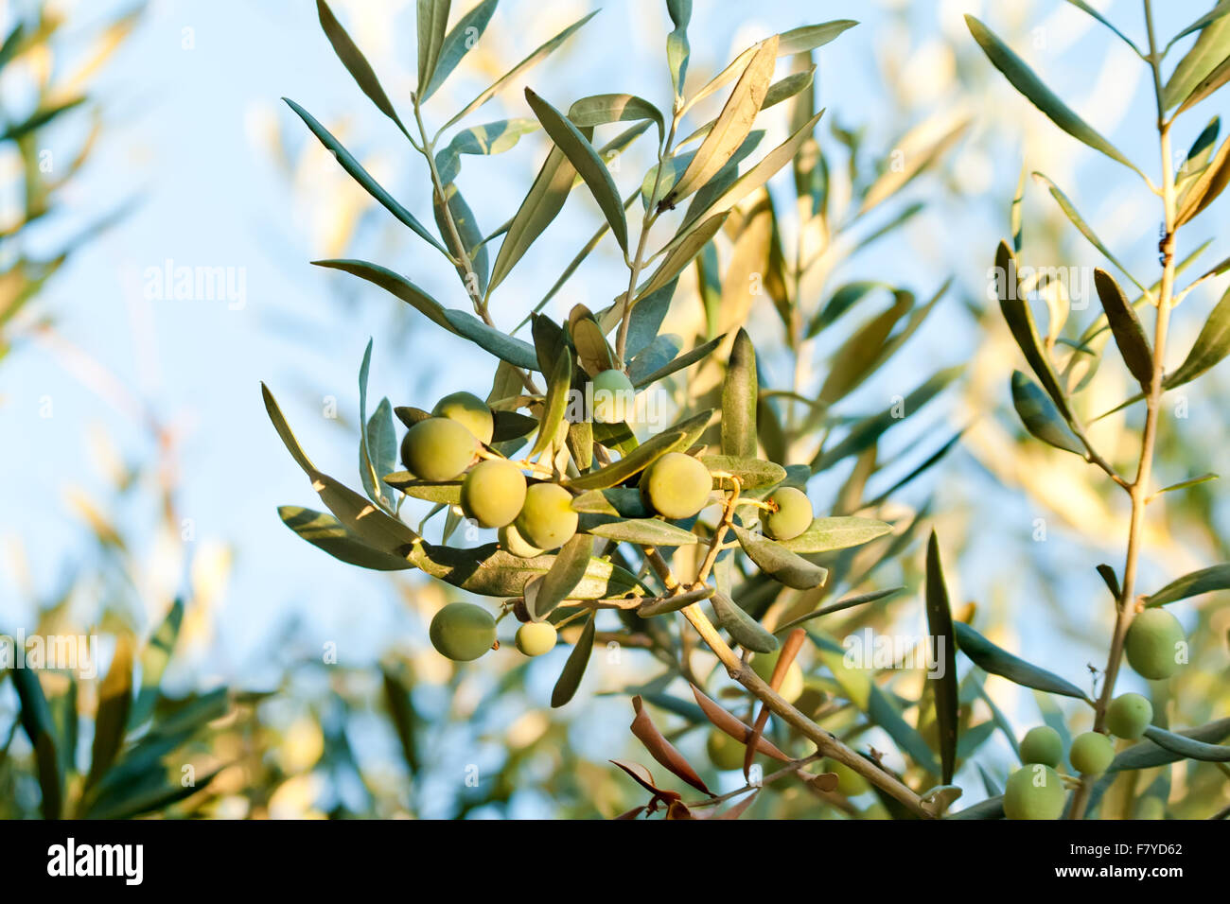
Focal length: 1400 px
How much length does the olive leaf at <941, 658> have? The real-world length of the olive leaf at <941, 658> comes to approximately 68 millimetres.
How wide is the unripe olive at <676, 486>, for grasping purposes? The unripe olive at <676, 486> has a width of 16 millimetres.
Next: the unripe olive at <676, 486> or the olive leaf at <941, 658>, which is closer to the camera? Weighing the unripe olive at <676, 486> against the olive leaf at <941, 658> for camera distance, the nearer is the unripe olive.
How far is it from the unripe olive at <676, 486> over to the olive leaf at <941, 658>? The Euclidean distance from the unripe olive at <676, 486> to the olive leaf at <941, 658> measures 106 millimetres.
